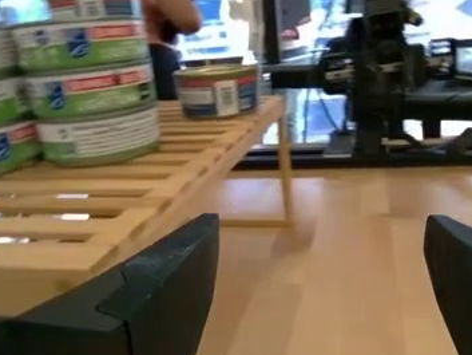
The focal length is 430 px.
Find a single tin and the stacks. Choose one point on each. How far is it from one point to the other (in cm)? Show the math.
Single tin: at (217, 90), depth ≈ 40.6 cm
Stacks: at (94, 73), depth ≈ 27.9 cm
Gap in the image plane ≈ 6.1 cm
Depth gap = 40.6 - 27.9 = 12.7 cm
Straight-line distance = √(gap in the image plane² + depth gap²) = √(6.1² + 12.7²) = 14.1 cm
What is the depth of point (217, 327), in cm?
8.2
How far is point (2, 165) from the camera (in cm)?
29.1
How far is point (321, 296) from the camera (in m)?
0.399
